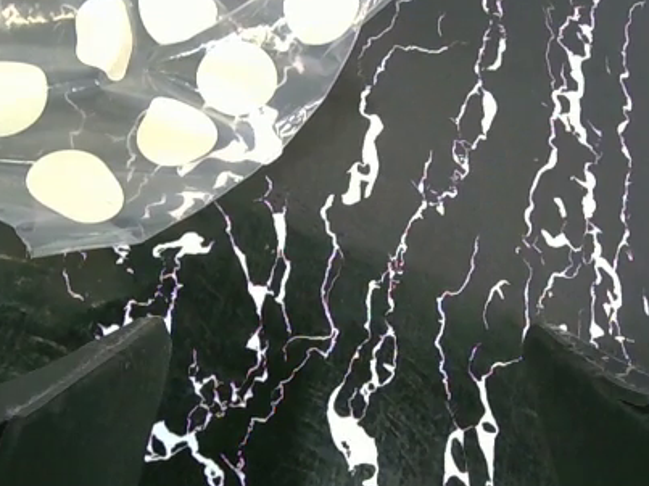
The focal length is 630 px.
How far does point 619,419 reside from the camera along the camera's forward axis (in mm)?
96

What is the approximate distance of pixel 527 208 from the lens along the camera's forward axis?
31.9 cm

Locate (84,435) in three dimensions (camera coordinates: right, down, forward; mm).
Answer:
(-40, 32, 105)

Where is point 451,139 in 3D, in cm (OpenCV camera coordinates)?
(6.5, -5.3, 31.9)

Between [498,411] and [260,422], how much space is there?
0.107m

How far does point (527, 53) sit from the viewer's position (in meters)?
0.360

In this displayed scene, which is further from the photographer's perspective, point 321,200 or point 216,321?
point 321,200

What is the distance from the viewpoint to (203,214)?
0.264m

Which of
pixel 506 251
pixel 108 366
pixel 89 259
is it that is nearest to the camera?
pixel 108 366

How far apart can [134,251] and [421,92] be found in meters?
0.166

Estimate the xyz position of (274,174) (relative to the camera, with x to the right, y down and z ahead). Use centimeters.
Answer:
(-2.2, -3.0, 28.0)

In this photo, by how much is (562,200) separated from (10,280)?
0.861 ft

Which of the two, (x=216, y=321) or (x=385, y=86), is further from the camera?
(x=385, y=86)

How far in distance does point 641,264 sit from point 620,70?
131 millimetres

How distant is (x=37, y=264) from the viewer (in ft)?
0.776

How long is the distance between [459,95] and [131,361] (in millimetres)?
255

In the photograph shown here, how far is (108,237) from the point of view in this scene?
0.785 ft

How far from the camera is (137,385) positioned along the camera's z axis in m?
0.131

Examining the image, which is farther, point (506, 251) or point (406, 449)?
point (506, 251)

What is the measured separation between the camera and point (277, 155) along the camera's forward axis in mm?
280

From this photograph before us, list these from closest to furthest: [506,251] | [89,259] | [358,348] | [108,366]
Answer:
1. [108,366]
2. [89,259]
3. [358,348]
4. [506,251]

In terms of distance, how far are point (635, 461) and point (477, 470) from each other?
0.182 meters

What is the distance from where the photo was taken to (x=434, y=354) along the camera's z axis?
27.4cm
